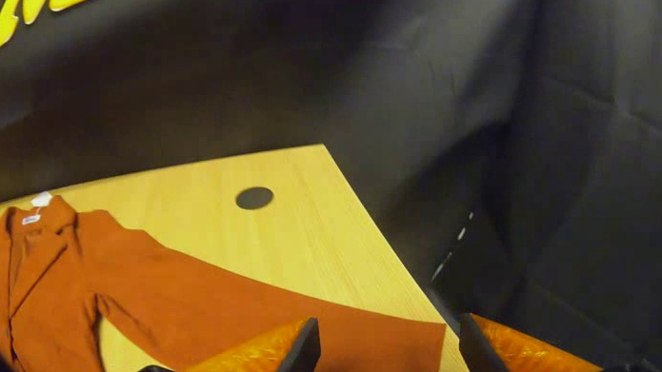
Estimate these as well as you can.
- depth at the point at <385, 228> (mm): 709
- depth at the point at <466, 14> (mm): 434
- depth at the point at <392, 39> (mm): 451
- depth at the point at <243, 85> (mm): 447
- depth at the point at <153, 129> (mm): 448
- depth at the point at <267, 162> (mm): 531
